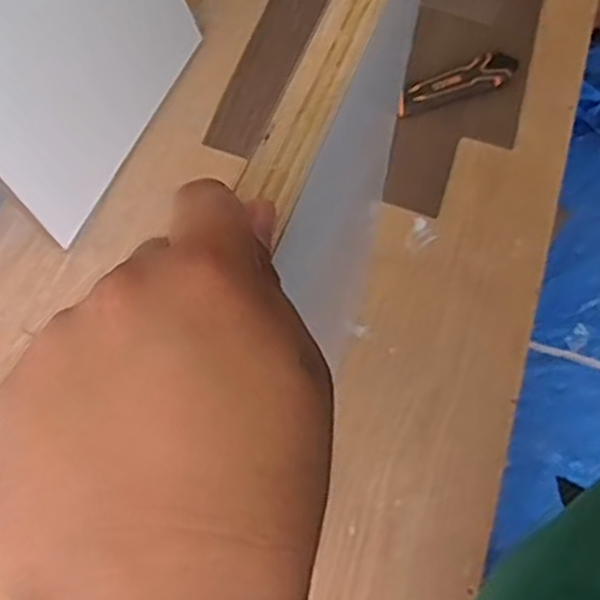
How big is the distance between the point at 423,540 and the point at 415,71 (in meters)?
0.597

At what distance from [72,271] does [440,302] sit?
40.1 centimetres

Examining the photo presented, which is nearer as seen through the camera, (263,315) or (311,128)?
(263,315)

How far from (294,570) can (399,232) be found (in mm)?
697

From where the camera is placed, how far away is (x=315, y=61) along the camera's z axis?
277mm

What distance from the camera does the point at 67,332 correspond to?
0.615 feet

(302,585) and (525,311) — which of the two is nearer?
(302,585)

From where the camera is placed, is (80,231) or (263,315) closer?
(263,315)

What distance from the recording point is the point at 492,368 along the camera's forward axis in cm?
81.0

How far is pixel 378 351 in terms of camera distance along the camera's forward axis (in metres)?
0.814

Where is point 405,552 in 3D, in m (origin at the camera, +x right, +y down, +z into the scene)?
(0.094, 0.226, 0.739)

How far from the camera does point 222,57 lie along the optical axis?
921mm

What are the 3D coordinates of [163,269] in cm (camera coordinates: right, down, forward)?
(-3.4, -0.8, 18.8)

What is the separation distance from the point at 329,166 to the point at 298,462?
68.3cm

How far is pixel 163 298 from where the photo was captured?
7.28 inches

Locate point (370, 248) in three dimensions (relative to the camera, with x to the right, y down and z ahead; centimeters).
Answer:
(7.7, -6.0, 84.2)

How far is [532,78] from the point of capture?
93.1 centimetres

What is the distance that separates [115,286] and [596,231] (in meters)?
1.518

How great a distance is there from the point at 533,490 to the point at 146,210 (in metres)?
0.847

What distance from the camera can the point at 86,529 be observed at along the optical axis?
0.574 ft

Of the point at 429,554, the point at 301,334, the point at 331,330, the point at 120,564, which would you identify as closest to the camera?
the point at 120,564

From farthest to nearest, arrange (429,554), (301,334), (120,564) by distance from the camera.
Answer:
1. (429,554)
2. (301,334)
3. (120,564)

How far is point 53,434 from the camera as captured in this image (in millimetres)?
182
